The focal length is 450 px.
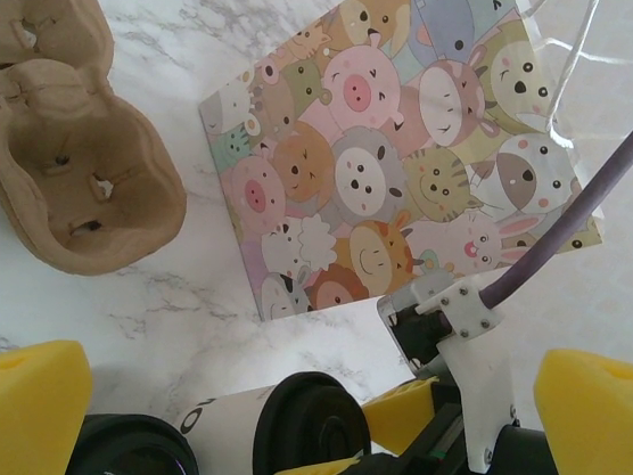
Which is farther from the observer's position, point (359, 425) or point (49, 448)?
point (359, 425)

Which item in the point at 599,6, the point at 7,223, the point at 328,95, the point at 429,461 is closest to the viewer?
the point at 429,461

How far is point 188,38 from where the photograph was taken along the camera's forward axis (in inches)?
16.67

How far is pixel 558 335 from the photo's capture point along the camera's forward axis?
0.70 meters

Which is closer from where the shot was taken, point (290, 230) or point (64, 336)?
point (64, 336)

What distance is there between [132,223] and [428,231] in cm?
19.9

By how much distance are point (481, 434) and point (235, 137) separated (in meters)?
0.30

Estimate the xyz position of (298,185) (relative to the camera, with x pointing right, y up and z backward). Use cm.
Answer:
(-1.4, 4.2, -35.9)

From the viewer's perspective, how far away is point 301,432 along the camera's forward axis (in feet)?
0.77

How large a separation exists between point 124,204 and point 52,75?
3.53 inches

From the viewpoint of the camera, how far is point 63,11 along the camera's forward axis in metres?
0.27

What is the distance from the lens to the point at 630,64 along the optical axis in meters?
0.64

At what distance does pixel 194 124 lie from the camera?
40.0 centimetres

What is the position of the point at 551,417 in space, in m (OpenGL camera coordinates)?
(0.047, -0.036, -0.090)

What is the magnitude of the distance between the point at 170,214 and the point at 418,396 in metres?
0.19

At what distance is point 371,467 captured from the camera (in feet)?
0.58

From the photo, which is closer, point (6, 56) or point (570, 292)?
point (6, 56)

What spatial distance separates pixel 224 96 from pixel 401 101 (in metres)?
0.17

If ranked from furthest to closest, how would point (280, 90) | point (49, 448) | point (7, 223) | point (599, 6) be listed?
point (599, 6), point (280, 90), point (7, 223), point (49, 448)

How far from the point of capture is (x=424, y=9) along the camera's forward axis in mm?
282

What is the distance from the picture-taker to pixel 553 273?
705 millimetres

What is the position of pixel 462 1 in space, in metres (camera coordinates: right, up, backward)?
(0.089, 0.144, -0.268)

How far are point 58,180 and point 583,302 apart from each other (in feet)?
2.34
